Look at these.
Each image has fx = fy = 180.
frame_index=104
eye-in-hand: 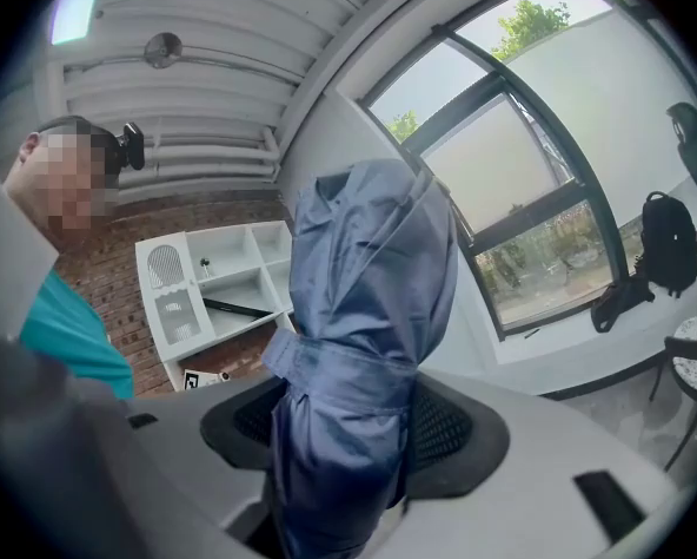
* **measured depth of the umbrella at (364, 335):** 2.7 in.
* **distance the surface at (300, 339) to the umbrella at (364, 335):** 1.0 in.
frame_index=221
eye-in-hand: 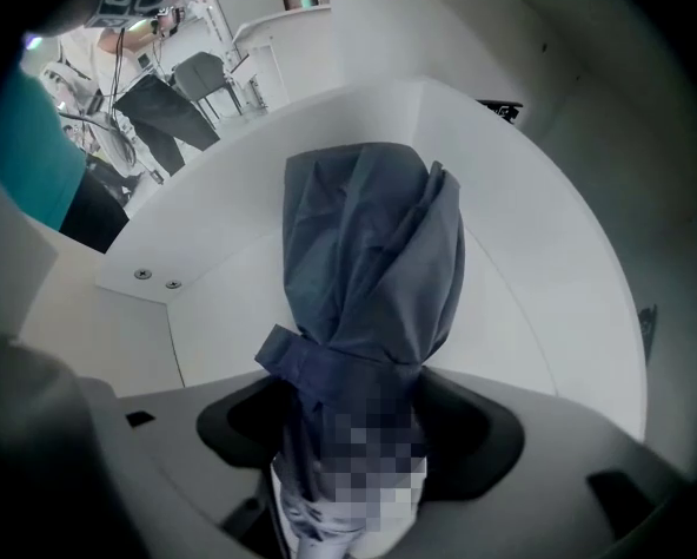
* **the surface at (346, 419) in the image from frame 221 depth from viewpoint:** 2.9 in.
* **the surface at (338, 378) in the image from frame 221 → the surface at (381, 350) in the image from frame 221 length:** 1.0 in.
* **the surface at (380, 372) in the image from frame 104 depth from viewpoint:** 2.7 in.
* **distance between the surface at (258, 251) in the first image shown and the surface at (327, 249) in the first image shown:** 45.9 in.
